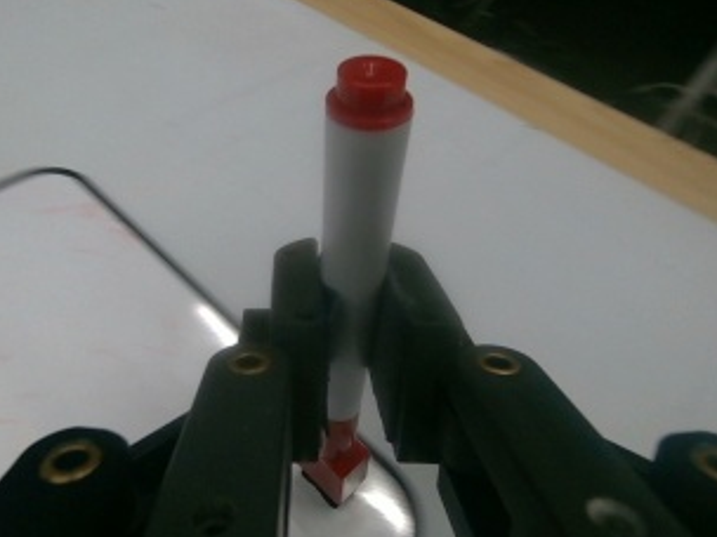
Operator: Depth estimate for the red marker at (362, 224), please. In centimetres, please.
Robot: 8.0cm
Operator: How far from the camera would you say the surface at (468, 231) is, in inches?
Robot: 9.1in
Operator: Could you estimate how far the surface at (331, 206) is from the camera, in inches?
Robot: 3.1in
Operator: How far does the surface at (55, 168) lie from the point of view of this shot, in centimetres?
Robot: 20.8cm
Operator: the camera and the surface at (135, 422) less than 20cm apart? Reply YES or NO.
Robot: YES
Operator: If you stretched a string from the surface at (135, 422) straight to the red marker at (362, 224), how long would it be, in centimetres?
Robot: 10.9cm
